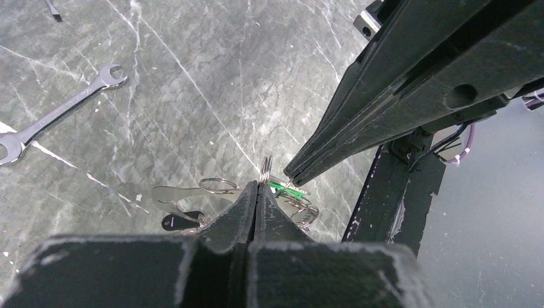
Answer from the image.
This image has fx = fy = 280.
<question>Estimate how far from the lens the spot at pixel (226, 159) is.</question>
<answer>Its depth is about 0.371 metres.</answer>
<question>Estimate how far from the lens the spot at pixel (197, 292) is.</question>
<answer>Its depth is about 0.039 metres.</answer>
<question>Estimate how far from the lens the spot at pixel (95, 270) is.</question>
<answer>Its depth is about 0.032 metres.</answer>
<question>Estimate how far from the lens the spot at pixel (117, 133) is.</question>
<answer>Its depth is about 0.338 metres.</answer>
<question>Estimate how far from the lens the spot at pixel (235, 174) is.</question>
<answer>Its depth is about 0.368 metres.</answer>
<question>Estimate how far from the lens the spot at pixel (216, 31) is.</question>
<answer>Its depth is about 0.431 metres.</answer>
